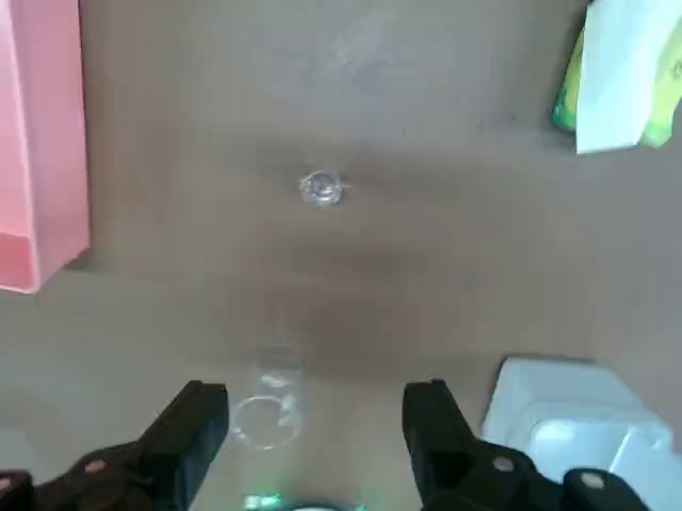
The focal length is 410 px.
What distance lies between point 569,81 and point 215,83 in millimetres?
349

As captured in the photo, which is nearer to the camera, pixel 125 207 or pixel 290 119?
pixel 290 119

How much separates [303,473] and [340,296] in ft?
1.01

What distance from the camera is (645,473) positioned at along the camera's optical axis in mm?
437

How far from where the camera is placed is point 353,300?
20.04 inches

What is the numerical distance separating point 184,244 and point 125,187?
9.0 cm

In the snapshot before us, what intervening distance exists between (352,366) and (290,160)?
10.93 inches

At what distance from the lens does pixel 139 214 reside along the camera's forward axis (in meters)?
0.48

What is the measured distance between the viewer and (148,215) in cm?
47.6

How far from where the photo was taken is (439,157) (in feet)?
1.45

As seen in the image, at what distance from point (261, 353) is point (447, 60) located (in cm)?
40.8

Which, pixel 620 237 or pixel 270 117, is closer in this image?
pixel 270 117

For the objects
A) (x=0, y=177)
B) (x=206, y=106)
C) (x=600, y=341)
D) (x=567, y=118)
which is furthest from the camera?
(x=600, y=341)

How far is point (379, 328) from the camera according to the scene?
523 mm

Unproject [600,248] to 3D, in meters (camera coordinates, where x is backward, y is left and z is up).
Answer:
(-0.475, -0.298, 0.013)

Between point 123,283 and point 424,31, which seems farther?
point 123,283

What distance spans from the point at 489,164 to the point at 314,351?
312mm

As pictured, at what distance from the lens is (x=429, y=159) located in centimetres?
44.3

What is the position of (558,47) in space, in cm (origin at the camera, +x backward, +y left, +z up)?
(-39.9, -21.0, 20.8)

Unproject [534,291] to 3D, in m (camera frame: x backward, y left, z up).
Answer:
(-0.498, -0.230, -0.038)

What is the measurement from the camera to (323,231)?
477 mm

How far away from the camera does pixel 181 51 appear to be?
411 millimetres

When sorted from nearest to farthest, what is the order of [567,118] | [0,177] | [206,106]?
1. [567,118]
2. [206,106]
3. [0,177]
